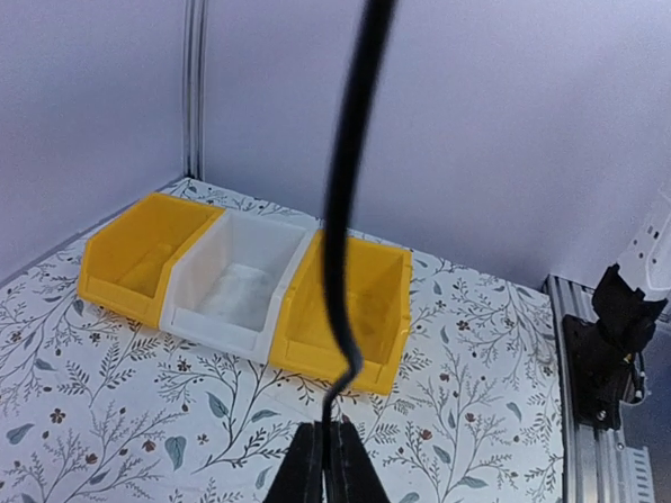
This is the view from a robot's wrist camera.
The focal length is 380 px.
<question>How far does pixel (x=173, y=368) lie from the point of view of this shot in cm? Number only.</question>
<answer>35.7</answer>
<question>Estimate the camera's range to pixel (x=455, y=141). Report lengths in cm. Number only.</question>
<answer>57.4</answer>
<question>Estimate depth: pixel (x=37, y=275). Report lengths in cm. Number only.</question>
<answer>41.9</answer>
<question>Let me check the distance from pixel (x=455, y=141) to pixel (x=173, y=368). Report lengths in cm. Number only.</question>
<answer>51.0</answer>
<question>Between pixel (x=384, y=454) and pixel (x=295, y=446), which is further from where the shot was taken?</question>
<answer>pixel (x=384, y=454)</answer>
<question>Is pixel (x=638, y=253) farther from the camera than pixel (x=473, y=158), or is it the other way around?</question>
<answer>pixel (x=473, y=158)</answer>
